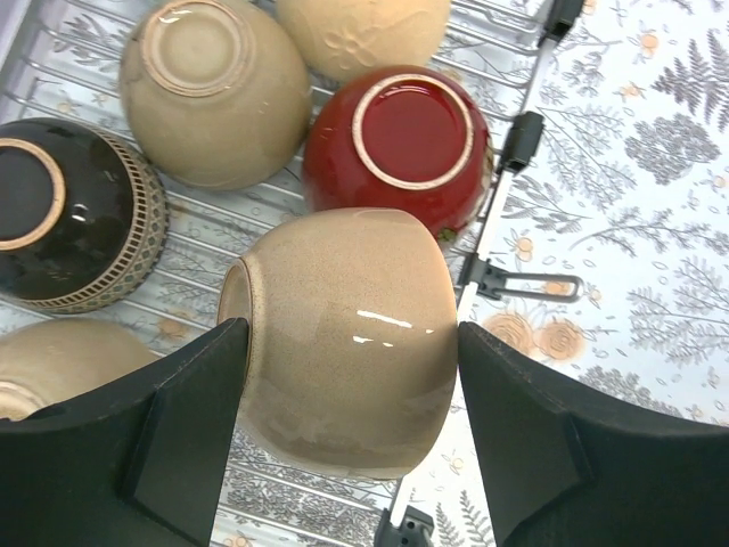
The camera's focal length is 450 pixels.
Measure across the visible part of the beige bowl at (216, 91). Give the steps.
Physical size ≈ 10.2 cm
Edges: (120, 95), (310, 95)
Apparent size = 310 - 120 = 190 px
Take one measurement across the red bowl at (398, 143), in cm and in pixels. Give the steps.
Physical size ≈ 9.2 cm
Edges: (315, 125), (484, 166)
Apparent size = √((484 - 315)² + (166 - 125)²) = 174 px
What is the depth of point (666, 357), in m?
0.327
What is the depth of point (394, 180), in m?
0.213
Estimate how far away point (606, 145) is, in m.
0.336
